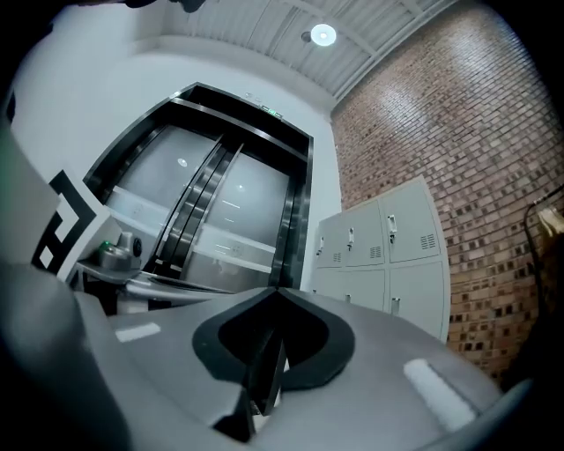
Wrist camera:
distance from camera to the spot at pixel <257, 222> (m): 1.3
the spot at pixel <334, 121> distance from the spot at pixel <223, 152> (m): 2.8
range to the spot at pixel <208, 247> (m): 1.0
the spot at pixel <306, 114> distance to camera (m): 2.2
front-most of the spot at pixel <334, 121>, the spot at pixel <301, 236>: spot at pixel <301, 236>
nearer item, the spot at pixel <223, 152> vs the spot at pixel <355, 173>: spot at pixel <223, 152>
